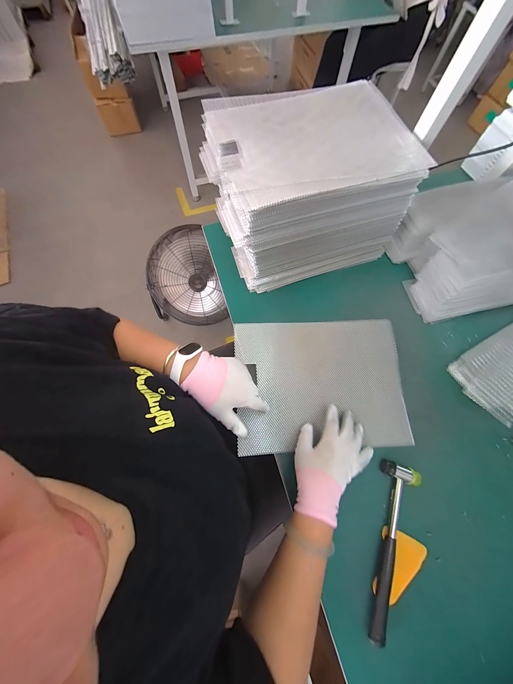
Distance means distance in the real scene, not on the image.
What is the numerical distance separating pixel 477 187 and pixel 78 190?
221.6 centimetres

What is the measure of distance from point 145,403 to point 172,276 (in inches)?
35.21

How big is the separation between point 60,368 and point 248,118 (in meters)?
0.530

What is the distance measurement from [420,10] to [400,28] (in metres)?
0.088

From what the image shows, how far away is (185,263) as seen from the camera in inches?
42.34

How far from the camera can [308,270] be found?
1.831 feet

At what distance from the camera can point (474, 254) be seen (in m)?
0.471

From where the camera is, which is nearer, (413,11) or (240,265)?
(240,265)

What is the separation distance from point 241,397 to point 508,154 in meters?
0.881

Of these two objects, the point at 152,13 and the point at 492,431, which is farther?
the point at 152,13

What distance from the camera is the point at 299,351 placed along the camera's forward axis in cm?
49.1

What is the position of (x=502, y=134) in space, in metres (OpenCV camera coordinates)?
(0.626, -0.529, 0.615)

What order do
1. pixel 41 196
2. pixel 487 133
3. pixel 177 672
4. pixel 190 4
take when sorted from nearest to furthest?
pixel 177 672 < pixel 487 133 < pixel 190 4 < pixel 41 196

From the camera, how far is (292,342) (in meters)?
0.494

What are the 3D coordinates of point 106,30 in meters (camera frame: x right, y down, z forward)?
(-0.727, -1.507, 1.167)

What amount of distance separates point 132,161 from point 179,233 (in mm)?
1268

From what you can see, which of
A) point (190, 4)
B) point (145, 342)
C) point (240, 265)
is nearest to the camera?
point (145, 342)

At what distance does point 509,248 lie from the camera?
18.32 inches

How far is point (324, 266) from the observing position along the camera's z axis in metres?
0.565

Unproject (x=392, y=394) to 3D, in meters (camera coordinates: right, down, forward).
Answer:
(0.275, 0.106, 0.490)

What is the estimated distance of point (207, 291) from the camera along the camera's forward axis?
3.650ft

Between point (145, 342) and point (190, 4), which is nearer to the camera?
point (145, 342)

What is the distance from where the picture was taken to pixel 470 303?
50.8 centimetres
